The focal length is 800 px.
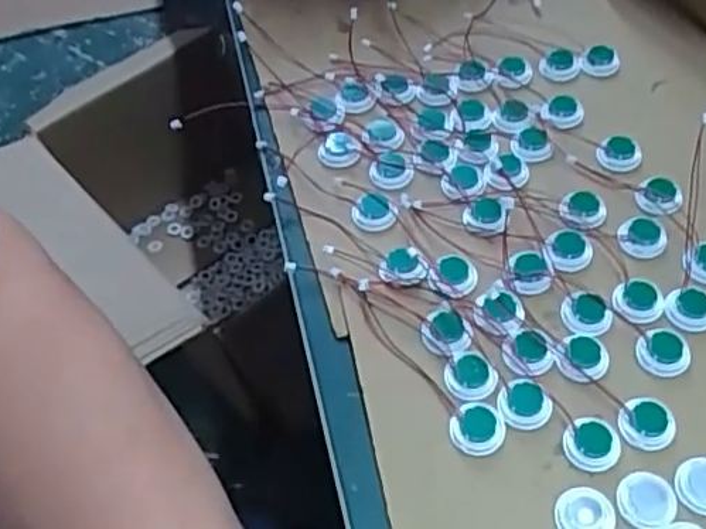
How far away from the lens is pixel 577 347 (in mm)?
350

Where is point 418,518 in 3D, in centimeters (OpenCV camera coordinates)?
(2.6, 10.1, 31.8)

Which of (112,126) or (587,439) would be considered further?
(112,126)

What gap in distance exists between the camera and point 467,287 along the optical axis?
1.206 ft

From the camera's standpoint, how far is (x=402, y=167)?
1.376 feet

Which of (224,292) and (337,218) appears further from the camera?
(224,292)

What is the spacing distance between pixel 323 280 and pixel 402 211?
5.6 cm

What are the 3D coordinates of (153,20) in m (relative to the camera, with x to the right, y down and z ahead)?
(-0.406, -0.498, 1.662)

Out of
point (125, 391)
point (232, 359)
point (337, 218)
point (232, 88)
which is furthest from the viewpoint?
point (232, 88)

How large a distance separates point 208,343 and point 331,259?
0.587 meters

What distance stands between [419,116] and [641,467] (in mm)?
217

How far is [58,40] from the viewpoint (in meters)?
1.681

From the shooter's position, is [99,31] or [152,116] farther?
[99,31]

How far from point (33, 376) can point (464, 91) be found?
0.886ft

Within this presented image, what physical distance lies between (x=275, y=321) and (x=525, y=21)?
50.0 centimetres

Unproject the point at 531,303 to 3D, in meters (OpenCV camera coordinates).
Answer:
(0.083, 0.018, 0.368)

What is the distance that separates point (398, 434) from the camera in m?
0.340

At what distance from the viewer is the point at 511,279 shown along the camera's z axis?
0.369 meters

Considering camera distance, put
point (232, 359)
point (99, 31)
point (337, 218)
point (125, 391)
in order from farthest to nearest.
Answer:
1. point (99, 31)
2. point (232, 359)
3. point (337, 218)
4. point (125, 391)

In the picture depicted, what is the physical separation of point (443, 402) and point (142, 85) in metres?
1.042

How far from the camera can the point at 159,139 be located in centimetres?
130.0

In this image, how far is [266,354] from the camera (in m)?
0.925

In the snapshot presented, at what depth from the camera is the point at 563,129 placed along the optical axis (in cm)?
43.1
